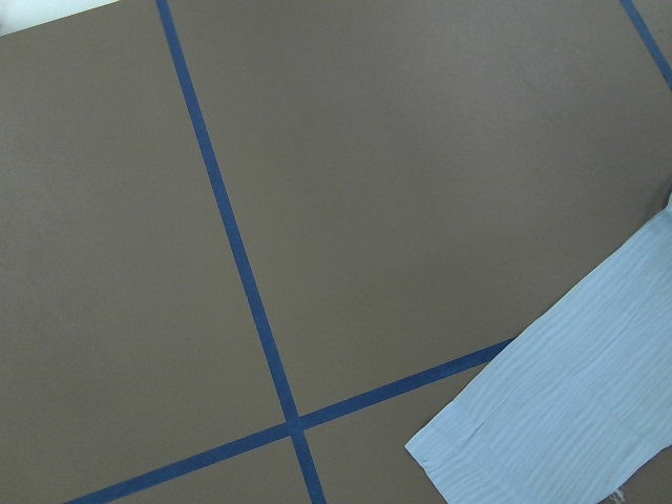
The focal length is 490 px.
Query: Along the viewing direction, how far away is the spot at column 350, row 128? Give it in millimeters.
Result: 409 millimeters
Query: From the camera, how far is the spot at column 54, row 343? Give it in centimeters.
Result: 36.7 centimeters
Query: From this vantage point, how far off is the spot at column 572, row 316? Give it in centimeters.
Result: 37.4 centimeters
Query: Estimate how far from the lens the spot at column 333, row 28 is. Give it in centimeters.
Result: 43.2 centimeters
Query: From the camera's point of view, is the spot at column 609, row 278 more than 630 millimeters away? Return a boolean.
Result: false
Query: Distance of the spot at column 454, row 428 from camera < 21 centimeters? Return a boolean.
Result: false
